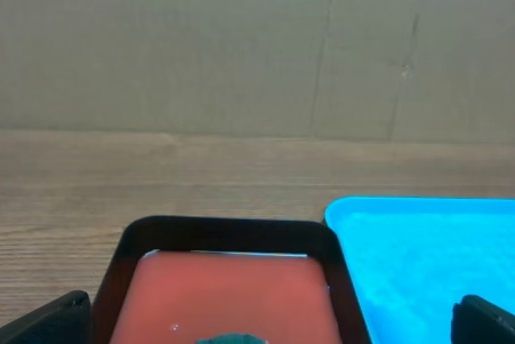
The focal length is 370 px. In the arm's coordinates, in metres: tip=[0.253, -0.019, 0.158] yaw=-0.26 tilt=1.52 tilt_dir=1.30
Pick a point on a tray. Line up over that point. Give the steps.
Tray: at (436, 249)
Spot straight below the gripper: below the image
Offset right in the image ≈ 0.188 m
Offset up in the image ≈ 0.236 m
Image right, in the arm's axes = (cos(yaw), sin(yaw)) = (cos(-0.26), sin(-0.26)) = (0.966, -0.257)
Image up, in the arm's axes = (-sin(yaw), cos(yaw)) = (0.257, 0.966)
Move = offset right * image right + offset up * image up = 0.188 * (0.966, -0.257) + 0.236 * (0.257, 0.966) = (0.242, 0.180) m
New position = tip + move = (0.253, -0.019) + (0.242, 0.180) = (0.495, 0.161) m
Length of the move = sqrt(0.242^2 + 0.180^2) = 0.302 m
Lined up already (within 0.02 m)? 0.302 >= 0.02, so no
